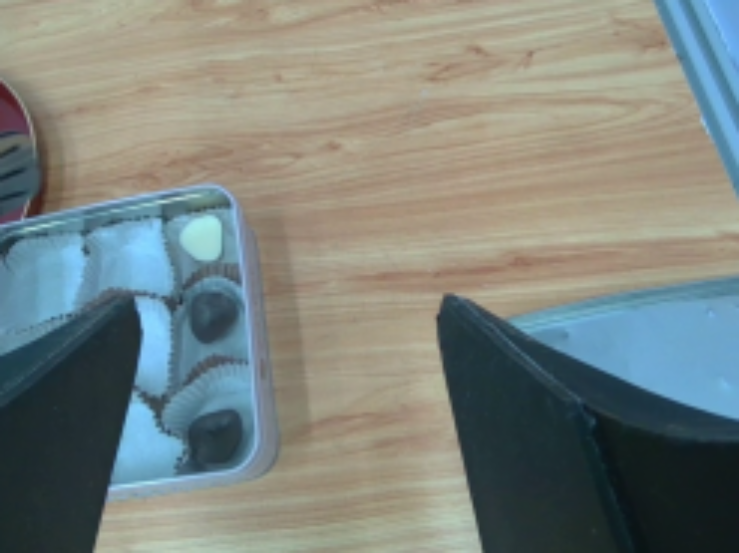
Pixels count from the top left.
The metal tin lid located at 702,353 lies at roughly 353 mm from the camera.
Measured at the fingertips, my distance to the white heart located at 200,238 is 271 mm.
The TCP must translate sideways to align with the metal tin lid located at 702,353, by 249 mm right.
